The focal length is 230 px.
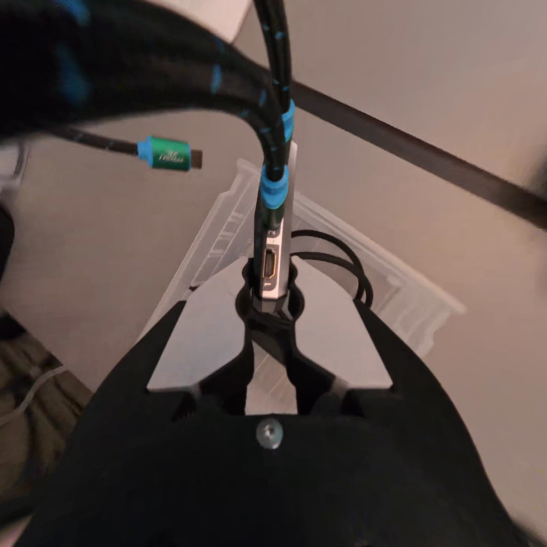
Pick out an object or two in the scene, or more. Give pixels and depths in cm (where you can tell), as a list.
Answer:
- clear plastic bin (385,284)
- grey table (439,97): 23.9 cm
- green plug (170,153): 18.5 cm
- switch (273,260): 11.1 cm

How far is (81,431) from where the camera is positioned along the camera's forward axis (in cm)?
5.4

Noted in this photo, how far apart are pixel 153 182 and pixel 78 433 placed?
1.206 feet

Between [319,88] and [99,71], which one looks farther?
[319,88]

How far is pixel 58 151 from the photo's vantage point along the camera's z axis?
1.287 ft

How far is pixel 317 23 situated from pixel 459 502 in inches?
15.58

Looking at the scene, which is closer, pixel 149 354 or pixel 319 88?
pixel 149 354

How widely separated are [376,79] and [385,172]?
101 millimetres

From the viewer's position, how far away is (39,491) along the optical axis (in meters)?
0.371

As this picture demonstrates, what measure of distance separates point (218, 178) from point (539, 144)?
34.6cm

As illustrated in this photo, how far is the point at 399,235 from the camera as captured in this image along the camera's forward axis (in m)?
0.263

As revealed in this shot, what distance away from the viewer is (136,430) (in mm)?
54

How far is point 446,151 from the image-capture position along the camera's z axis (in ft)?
0.796

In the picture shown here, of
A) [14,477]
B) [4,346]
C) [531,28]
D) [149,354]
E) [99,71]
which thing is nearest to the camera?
[99,71]

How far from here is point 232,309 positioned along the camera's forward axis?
0.295ft

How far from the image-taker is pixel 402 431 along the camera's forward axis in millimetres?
54

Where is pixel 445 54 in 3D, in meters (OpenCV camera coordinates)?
(0.175, -0.223, 0.234)

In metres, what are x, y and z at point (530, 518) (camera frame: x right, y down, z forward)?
(0.297, 0.283, 0.265)
